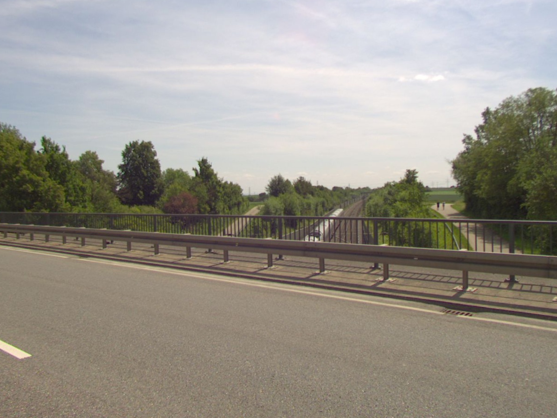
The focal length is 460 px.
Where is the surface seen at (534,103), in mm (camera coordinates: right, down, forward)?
(29202, -11806, 54799)

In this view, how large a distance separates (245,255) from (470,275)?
5.33 metres

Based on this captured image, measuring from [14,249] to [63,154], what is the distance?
19.8 m

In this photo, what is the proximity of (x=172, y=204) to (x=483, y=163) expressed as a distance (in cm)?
4255

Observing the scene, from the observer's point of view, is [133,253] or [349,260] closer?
[349,260]

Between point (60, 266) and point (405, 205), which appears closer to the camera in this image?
point (60, 266)

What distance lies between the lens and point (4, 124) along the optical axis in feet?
157

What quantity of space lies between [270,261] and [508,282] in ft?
15.8

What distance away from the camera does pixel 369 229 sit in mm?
9511

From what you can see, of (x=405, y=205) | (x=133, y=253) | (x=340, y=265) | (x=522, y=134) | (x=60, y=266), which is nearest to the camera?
(x=340, y=265)

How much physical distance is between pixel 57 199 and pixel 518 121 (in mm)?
49481

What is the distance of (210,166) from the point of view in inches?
3070

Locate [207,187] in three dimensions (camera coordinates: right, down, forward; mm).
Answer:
(-11085, -3210, 71046)

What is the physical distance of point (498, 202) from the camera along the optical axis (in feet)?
206

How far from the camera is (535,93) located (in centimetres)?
5934

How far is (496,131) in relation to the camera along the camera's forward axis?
5865 cm

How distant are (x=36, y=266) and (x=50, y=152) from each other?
25467mm

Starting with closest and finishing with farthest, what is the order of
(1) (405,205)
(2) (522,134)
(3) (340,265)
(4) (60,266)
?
1. (3) (340,265)
2. (4) (60,266)
3. (2) (522,134)
4. (1) (405,205)

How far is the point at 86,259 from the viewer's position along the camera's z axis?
12618 mm

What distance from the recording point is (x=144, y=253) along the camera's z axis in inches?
506

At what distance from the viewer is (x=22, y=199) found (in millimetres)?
29068

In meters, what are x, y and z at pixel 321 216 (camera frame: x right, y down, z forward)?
(0.92, 0.15, 10.15)

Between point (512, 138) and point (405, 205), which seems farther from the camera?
point (405, 205)
